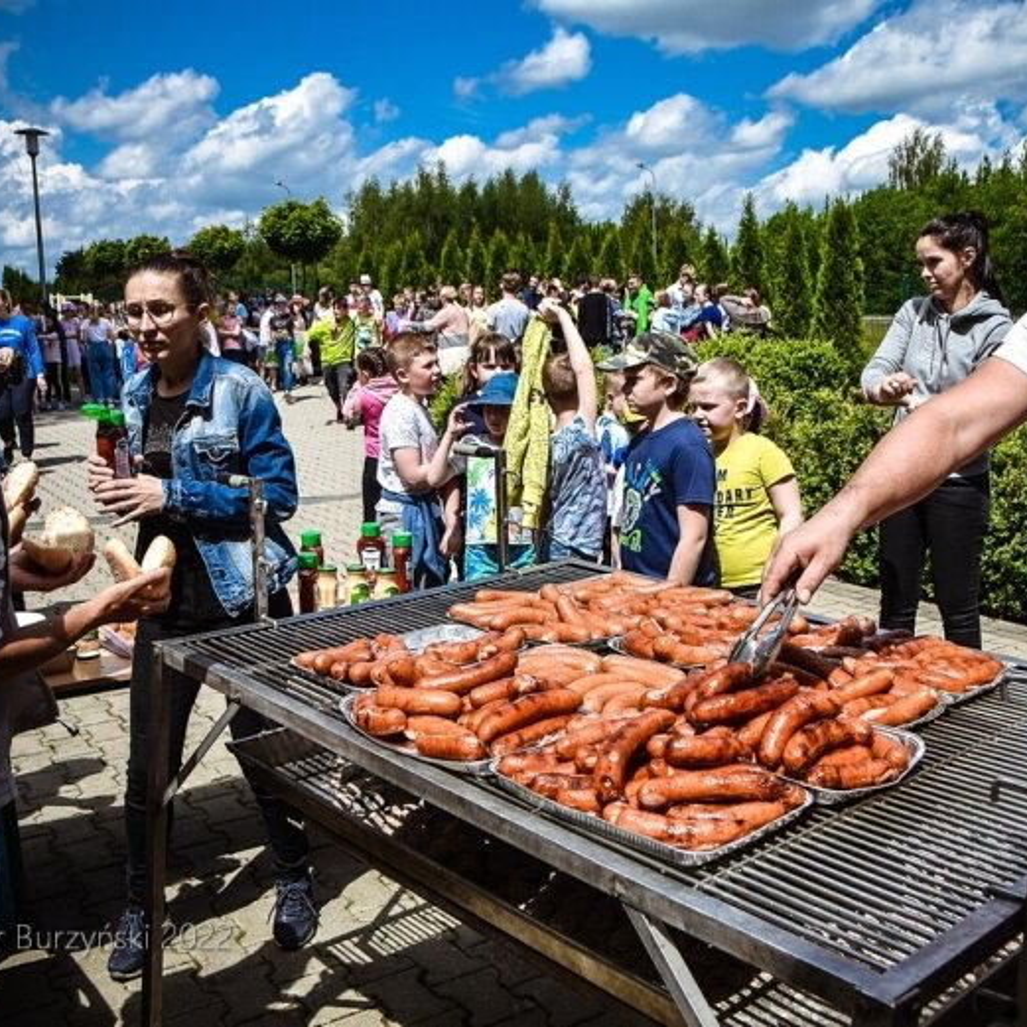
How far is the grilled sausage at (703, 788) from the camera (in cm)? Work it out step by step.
Edge pixels: (635, 797), (788, 783)
Real size ≈ 30.7 cm
Apparent size = √((788 - 635)² + (797 - 783)²) = 154 px
Focal length ≈ 1050 px
Distance = focal length · real size / apparent size = 1050 · 30.7 / 154 = 209.3 cm
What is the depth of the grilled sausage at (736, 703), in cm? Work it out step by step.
Edge pixels: (687, 719), (799, 686)
Real size ≈ 26.5 cm
Apparent size = √((799 - 687)² + (719 - 686)²) = 117 px
Distance = focal length · real size / apparent size = 1050 · 26.5 / 117 = 237.8 cm
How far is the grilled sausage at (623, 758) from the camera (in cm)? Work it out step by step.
Edge pixels: (665, 709), (601, 798)
Real size ≈ 23.5 cm
Apparent size = √((665 - 601)² + (798 - 709)²) = 110 px
Distance = focal length · real size / apparent size = 1050 · 23.5 / 110 = 224.3 cm
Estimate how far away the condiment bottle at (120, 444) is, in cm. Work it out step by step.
Edge pixels: (118, 410), (122, 478)
Real size ≈ 24.9 cm
Apparent size = √((122 - 118)² + (478 - 410)²) = 68 px
Distance = focal length · real size / apparent size = 1050 · 24.9 / 68 = 384.5 cm
